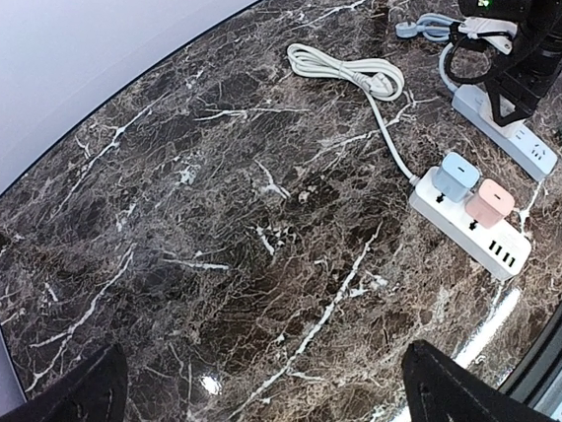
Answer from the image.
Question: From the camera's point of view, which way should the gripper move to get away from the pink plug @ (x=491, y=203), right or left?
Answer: Left

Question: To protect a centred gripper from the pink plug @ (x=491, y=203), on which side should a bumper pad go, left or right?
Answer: Right

